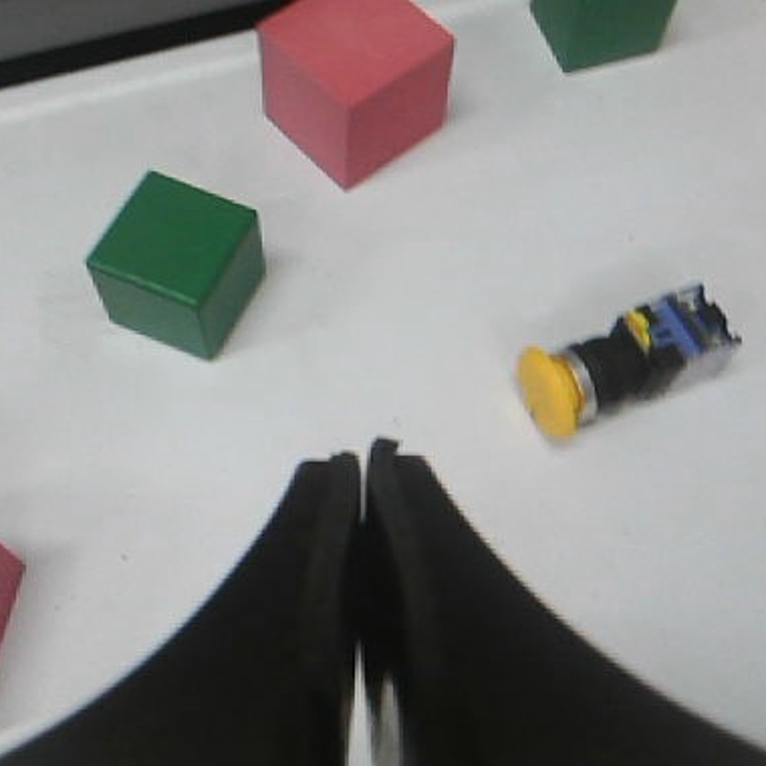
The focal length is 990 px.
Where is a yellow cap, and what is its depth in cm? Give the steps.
Position in the image: (551, 390)
Endpoints: (532, 348), (570, 435)
Size in pixels = sqrt((570 - 532)^2 + (435 - 348)^2) = 95 px
True size: about 3.5 cm
Depth = focal length * true size / size in pixels = 990 * 3.5 / 95 = 36.5 cm
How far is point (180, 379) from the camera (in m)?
0.395
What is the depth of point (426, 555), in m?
0.093
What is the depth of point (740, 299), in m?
0.413
